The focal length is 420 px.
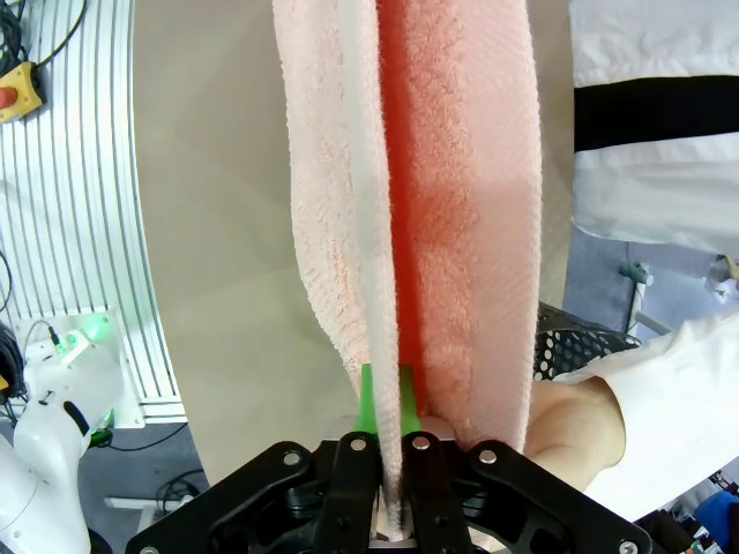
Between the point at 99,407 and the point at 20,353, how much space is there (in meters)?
0.235

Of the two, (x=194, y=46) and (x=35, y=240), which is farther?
(x=35, y=240)

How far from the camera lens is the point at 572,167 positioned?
0.555m

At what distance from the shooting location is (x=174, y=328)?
0.518m

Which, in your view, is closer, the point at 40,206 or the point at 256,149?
the point at 256,149

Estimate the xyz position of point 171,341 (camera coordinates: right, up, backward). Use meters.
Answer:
(-0.272, -0.076, -0.522)

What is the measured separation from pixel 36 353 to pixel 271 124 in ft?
1.975

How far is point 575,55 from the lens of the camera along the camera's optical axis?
495mm

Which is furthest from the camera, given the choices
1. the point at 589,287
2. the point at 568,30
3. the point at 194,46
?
the point at 589,287

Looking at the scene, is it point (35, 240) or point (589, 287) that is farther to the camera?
point (589, 287)

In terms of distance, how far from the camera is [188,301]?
0.511 meters

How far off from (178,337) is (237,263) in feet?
0.443

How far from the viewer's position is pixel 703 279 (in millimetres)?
1886

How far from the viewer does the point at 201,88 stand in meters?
0.434

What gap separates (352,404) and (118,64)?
0.648 m

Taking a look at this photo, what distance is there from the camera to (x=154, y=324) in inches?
25.49

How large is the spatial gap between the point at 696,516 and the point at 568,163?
8.573 feet

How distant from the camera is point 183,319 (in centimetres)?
51.7

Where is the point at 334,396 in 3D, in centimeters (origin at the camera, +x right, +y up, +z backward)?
(-5.4, -16.3, -59.6)

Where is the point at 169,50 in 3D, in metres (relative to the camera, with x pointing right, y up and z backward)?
(-0.246, 0.285, -0.410)

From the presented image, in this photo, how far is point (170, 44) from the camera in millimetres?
407

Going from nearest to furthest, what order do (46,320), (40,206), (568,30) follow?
(568,30)
(40,206)
(46,320)

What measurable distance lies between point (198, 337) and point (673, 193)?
2.084 feet
